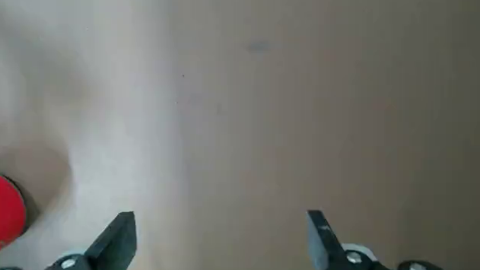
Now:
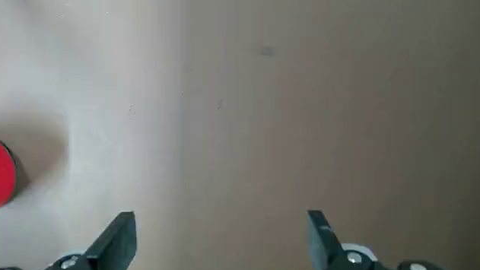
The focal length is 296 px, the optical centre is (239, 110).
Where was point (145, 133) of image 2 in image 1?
[146, 148]
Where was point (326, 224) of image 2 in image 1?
on the gripper
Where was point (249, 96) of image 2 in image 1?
[248, 96]
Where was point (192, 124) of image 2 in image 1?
[192, 133]
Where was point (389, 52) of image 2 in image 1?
[394, 29]
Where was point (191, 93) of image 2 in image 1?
[186, 101]
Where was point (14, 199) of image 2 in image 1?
[27, 230]
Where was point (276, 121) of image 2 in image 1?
[279, 118]
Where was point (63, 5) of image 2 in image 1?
[42, 28]
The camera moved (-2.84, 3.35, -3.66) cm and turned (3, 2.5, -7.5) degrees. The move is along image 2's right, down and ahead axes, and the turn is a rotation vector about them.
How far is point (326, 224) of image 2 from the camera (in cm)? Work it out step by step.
Match in image 1: it moves with the camera, so can't triangulate
Estimated depth ≈ 12.4 cm
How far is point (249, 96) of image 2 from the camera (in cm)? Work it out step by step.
Match in image 1: (248, 96)
Lens distortion: small
Corrected for the turn = (248, 96) rotated by (-3, -2.5, 7.5) degrees = (236, 112)
Shift in y = 112 − 96 = 16 px
Pixels from centre = 112 − 110 = 2 px
Depth = (focal length × move down − pixels from centre × move ahead) ÷ shift = (296 × 3.35 − 2 × (-3.66)) ÷ 16 = (991.6 − (-7.32)) ÷ 16 = 998.92 ÷ 16 = 62.4 cm
